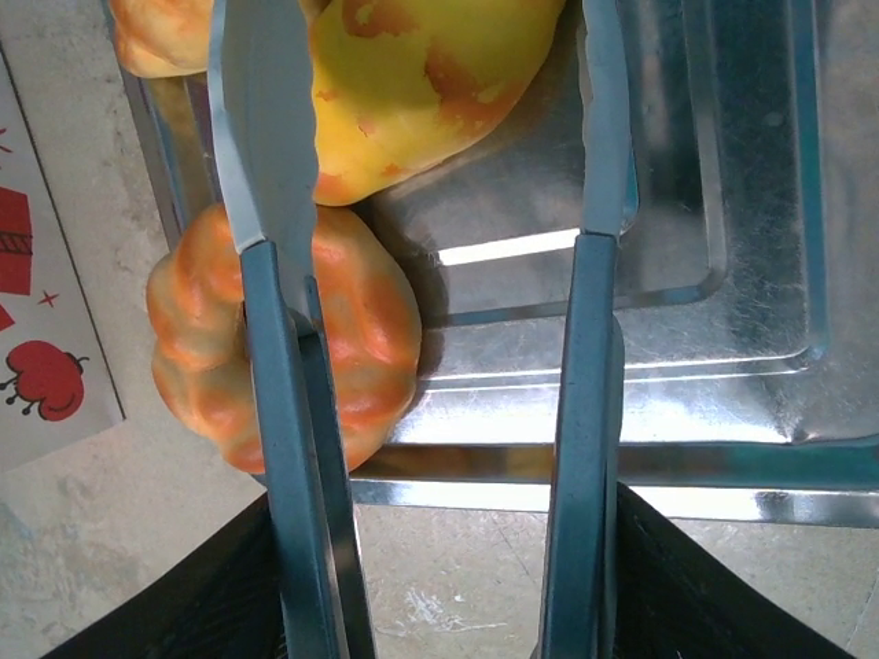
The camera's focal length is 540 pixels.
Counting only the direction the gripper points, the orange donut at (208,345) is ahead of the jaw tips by 10 centimetres.
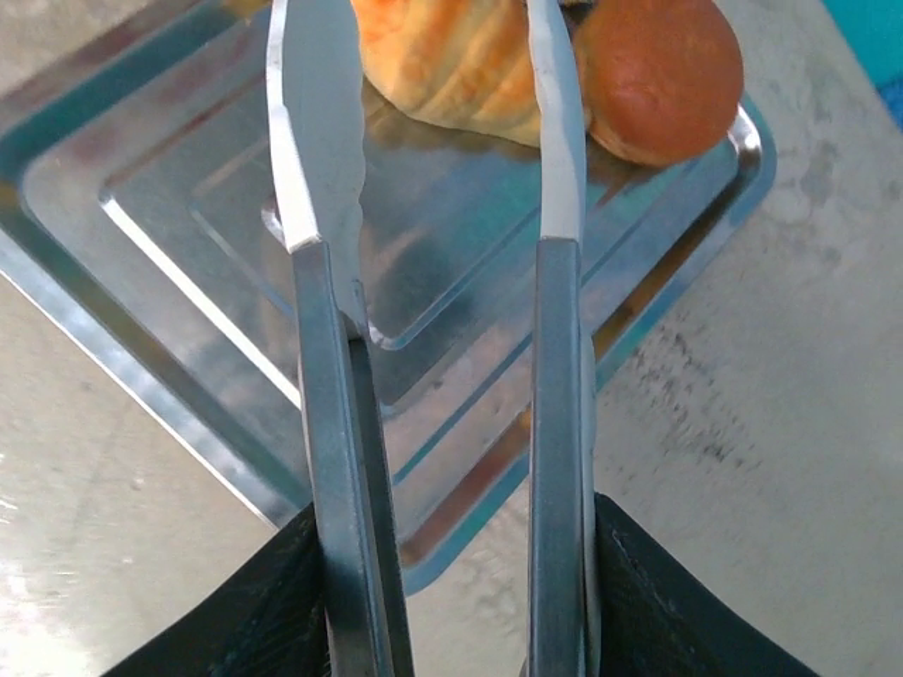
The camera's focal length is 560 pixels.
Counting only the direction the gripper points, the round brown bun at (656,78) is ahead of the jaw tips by 22 centimetres.
